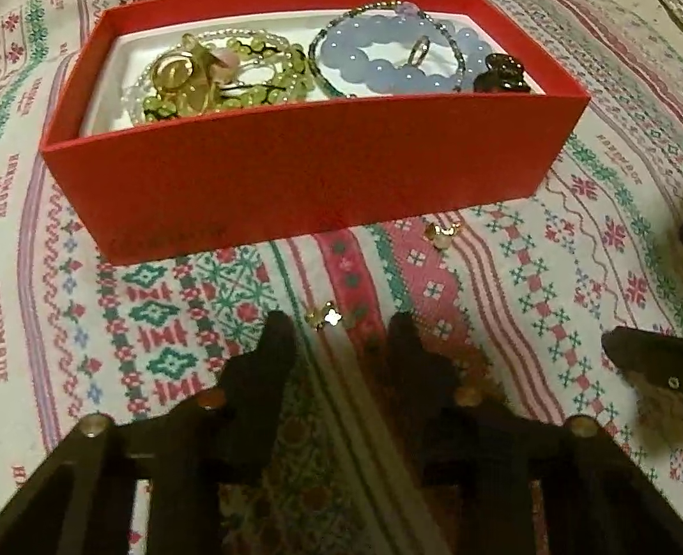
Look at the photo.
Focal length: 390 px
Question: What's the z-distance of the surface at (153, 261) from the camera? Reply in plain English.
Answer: The distance between the camera and the surface at (153, 261) comes out to 4.8 inches.

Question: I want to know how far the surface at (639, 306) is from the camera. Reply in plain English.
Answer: Seen from the camera, the surface at (639, 306) lies at a depth of 5.4 inches.

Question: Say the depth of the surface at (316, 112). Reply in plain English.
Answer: The depth of the surface at (316, 112) is 3.6 inches.

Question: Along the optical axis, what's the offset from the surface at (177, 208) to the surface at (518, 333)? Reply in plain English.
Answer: Subtracting the depth of the surface at (177, 208) from that of the surface at (518, 333) gives 0.8 inches.

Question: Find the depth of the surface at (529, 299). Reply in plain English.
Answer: The range from the camera to the surface at (529, 299) is 5.3 inches.

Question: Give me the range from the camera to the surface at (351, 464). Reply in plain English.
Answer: The camera sees the surface at (351, 464) at a depth of 4.1 inches.

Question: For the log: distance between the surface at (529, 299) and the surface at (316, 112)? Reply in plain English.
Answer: The estimated distance from the surface at (316, 112) to the surface at (529, 299) is 3.9 inches.

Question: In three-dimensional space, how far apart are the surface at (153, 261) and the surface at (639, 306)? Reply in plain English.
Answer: The distance of the surface at (153, 261) from the surface at (639, 306) is about 7.7 inches.

